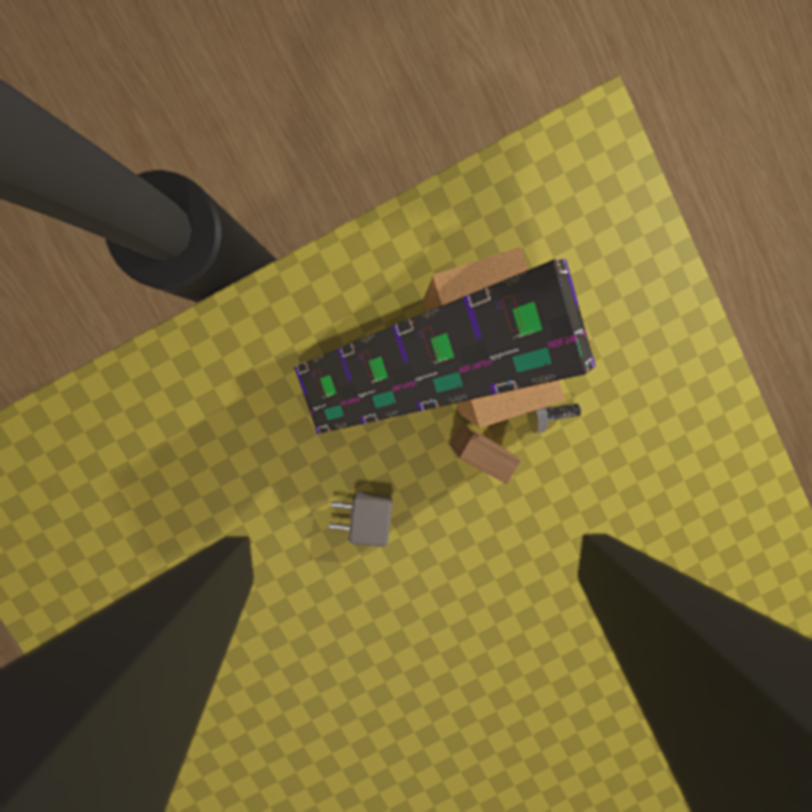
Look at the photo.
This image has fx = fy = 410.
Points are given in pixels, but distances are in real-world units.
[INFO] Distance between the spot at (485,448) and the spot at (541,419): 6.1 cm
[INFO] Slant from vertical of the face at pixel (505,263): 90 degrees
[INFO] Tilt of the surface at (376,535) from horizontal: 0 degrees
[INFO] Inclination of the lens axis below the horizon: 85 degrees
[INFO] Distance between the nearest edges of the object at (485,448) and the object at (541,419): 2.7 cm
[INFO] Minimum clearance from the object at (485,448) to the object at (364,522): 6.7 cm
